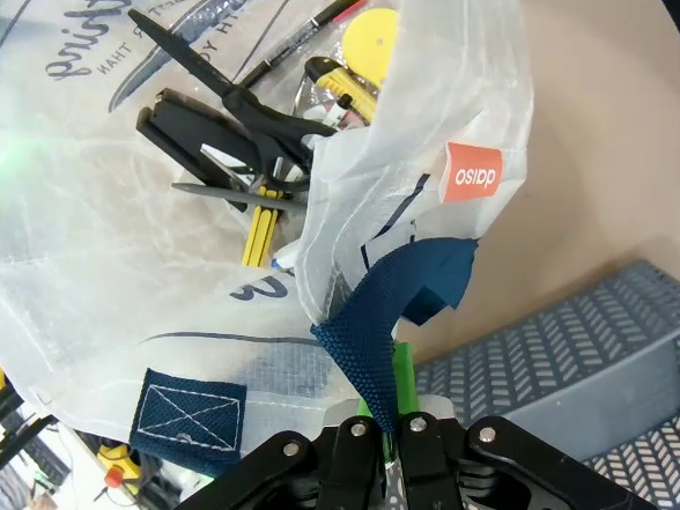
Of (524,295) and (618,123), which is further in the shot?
(524,295)

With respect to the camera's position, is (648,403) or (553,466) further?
(648,403)

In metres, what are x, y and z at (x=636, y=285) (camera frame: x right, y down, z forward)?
(0.246, 0.023, 0.288)

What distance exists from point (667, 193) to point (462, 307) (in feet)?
0.724

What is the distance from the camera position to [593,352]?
0.254m

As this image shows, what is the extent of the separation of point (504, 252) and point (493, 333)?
0.078 m

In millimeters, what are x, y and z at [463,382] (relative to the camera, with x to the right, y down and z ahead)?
(101, 104, 326)

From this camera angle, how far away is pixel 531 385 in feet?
0.878

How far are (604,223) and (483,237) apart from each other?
0.363ft

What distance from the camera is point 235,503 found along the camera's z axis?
77 millimetres

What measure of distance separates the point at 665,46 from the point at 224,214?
430mm

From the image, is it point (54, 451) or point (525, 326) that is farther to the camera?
point (54, 451)

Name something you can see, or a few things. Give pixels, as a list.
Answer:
- orange tag (473, 171)

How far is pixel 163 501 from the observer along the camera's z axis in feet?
2.552

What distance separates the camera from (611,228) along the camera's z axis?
1.031 feet

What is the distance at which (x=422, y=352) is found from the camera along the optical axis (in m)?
0.388

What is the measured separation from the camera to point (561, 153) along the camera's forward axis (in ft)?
1.008

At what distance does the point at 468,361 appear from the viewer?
349mm
